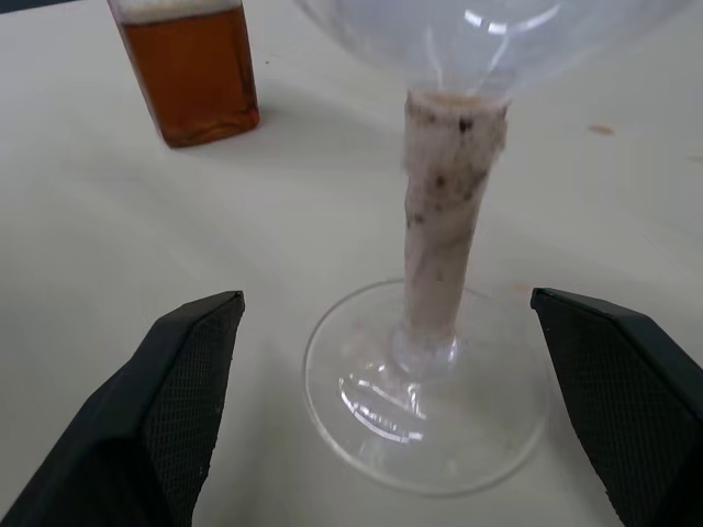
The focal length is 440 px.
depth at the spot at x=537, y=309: 9.6 cm
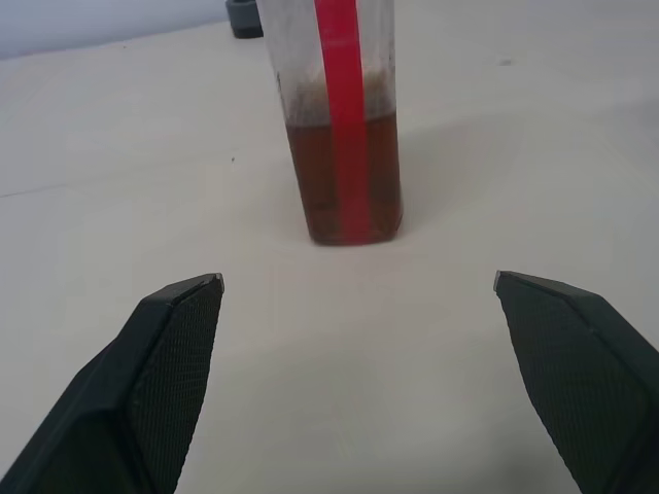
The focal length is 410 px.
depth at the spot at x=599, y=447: 6.6 cm
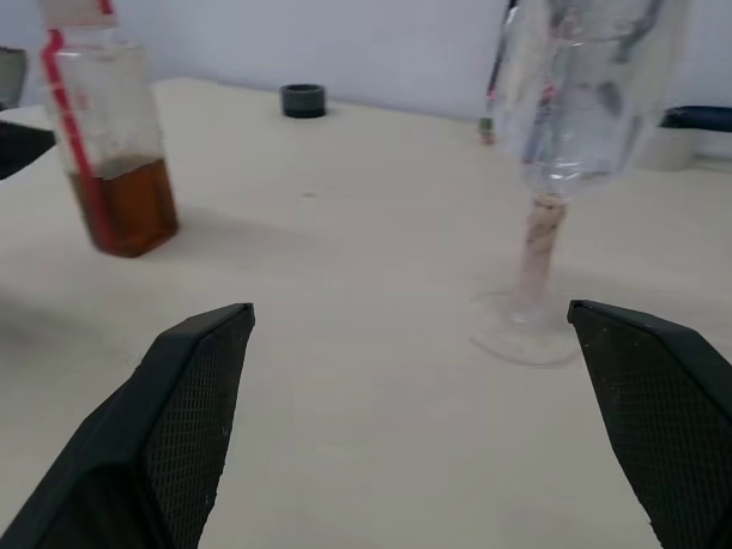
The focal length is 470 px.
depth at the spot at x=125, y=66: 28.3 cm
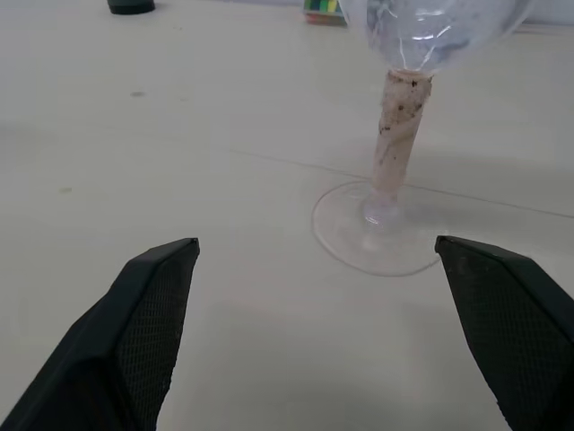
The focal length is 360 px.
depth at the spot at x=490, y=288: 7.8 cm
